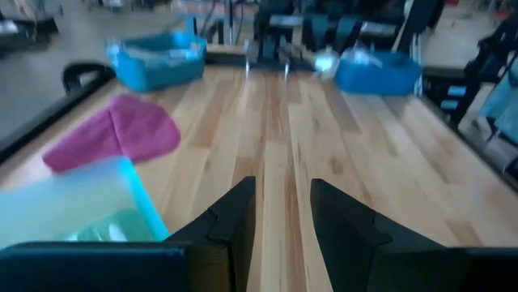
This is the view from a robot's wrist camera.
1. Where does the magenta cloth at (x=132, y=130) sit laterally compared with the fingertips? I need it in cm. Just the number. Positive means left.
22.4
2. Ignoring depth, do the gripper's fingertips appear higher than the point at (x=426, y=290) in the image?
yes
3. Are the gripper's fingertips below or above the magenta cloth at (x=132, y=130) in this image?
below
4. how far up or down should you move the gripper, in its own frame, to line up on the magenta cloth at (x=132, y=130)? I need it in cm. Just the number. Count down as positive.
6.6
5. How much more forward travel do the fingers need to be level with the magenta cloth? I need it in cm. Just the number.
31.8
